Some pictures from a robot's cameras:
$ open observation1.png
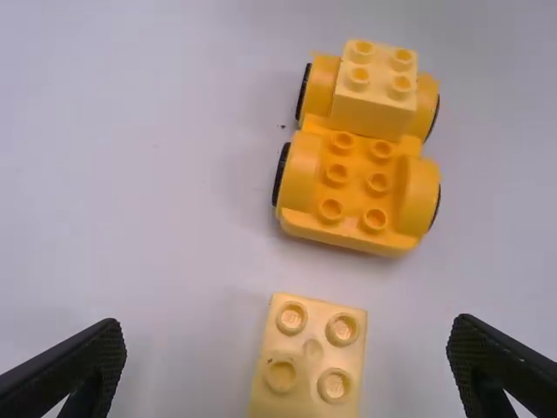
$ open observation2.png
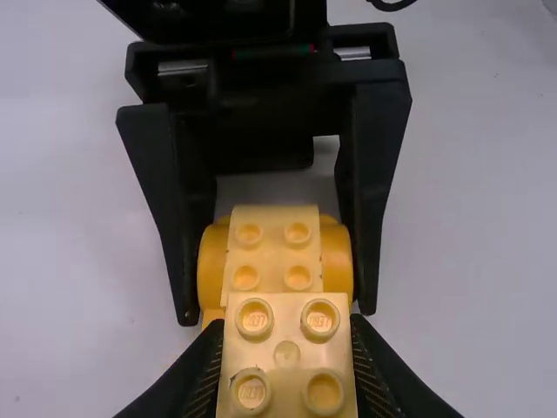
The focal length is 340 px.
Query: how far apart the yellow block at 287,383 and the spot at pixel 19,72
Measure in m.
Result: About 0.293 m
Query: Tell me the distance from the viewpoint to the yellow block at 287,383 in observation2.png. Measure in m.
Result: About 0.085 m
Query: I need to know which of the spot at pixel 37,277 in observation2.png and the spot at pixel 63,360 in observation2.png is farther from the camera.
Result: The spot at pixel 37,277 in observation2.png
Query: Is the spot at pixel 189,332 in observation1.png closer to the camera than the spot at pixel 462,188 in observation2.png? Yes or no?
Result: Yes
